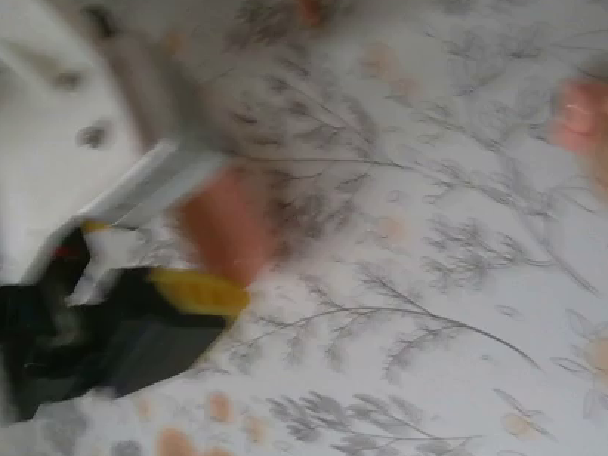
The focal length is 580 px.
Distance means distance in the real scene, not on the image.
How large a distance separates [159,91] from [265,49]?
132 mm

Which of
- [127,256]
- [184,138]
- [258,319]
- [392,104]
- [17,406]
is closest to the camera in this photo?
[184,138]

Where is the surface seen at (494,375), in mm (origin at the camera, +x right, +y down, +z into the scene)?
(70, 54, 209)

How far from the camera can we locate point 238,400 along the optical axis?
0.979ft

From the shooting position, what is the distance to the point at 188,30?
1.015ft

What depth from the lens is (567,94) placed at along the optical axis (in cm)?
18.1

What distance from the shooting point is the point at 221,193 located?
0.243 meters

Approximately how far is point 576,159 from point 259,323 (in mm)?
162

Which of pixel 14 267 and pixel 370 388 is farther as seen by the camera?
pixel 370 388

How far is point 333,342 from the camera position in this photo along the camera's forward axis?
0.843ft

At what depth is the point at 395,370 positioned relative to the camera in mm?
237

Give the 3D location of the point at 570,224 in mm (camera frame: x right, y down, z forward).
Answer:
(88, -1, 191)

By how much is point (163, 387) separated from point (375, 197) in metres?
0.186

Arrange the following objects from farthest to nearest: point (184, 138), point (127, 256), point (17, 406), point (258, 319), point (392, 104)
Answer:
point (127, 256)
point (258, 319)
point (392, 104)
point (17, 406)
point (184, 138)

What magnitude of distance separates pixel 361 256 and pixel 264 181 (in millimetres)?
65

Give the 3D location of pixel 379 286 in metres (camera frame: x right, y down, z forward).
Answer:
(0.031, 0.024, 0.240)

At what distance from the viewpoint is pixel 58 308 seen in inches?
6.83

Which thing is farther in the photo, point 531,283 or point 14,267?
point 531,283

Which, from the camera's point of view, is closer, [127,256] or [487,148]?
[487,148]

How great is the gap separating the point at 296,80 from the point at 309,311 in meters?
0.104

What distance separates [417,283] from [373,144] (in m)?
0.059

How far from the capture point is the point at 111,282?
0.194m

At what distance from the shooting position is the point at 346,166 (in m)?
0.248
